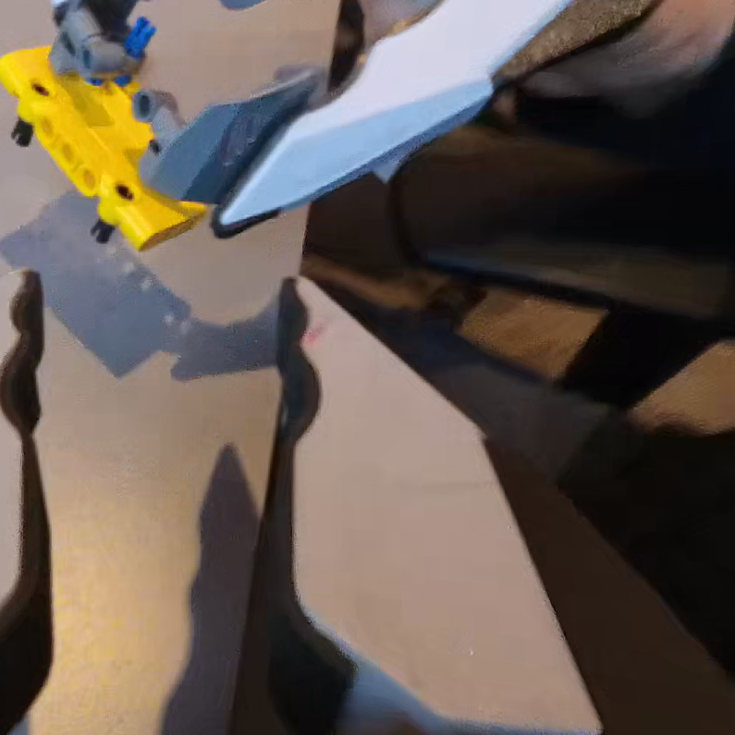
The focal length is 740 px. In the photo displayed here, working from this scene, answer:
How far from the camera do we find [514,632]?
0.076 metres

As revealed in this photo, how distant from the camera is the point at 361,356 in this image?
0.111 meters

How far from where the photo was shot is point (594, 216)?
0.366 m

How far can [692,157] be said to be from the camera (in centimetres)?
35.0

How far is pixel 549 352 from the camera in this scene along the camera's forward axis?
1.253 meters

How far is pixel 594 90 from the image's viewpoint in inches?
11.27

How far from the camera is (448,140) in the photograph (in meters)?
0.365

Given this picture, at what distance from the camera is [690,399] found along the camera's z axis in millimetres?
1311

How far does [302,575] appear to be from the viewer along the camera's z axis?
7.6 centimetres
